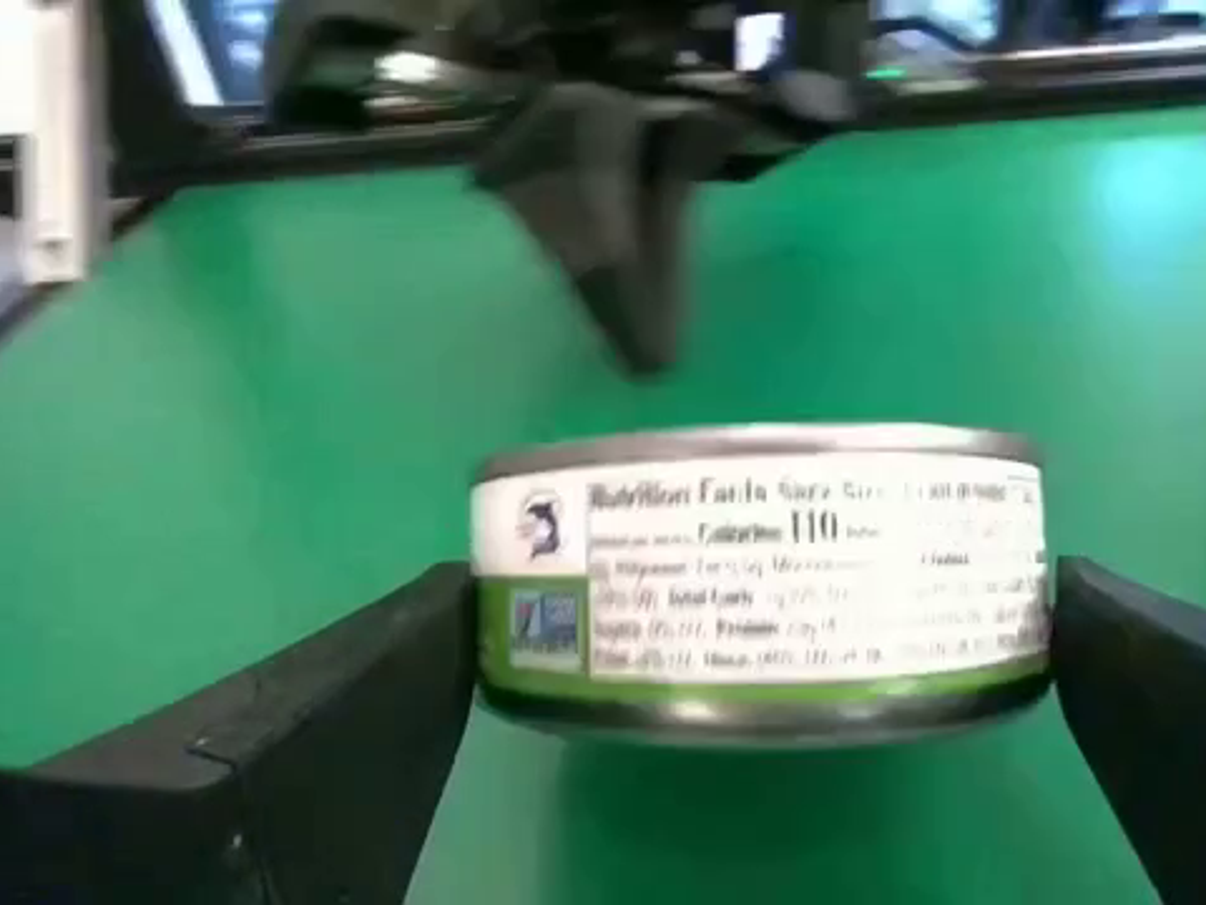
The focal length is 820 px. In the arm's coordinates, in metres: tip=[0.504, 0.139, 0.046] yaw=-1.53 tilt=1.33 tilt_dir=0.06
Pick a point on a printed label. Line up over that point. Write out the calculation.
Printed label: pixel (767, 584)
Going straight down, the gripper lands at: (766, 829)
Error right in the picture ≈ -0.001 m
Error up in the picture ≈ -0.016 m, ignoring height (the point only appears above the landing spot because of the viewpoint)
Picture right, in the arm's axes = (cos(yaw), sin(yaw)) = (cos(-1.53), sin(-1.53)) = (0.041, -0.999)
Picture up, in the arm's axes = (-sin(yaw), cos(yaw)) = (0.999, 0.041)
Move = error right × picture right + error up × picture up = -0.001 × (0.041, -0.999) + (-0.016) × (0.999, 0.041) = (-0.016, 0.000) m
New position = tip + move = (0.504, 0.139) + (-0.016, 0.000) = (0.488, 0.139) m
Length of the move = √((-0.016)² + 0.000²) = 0.016 m
Lined up to begin with (within 0.02 m)? 0.016 < 0.02, so yes
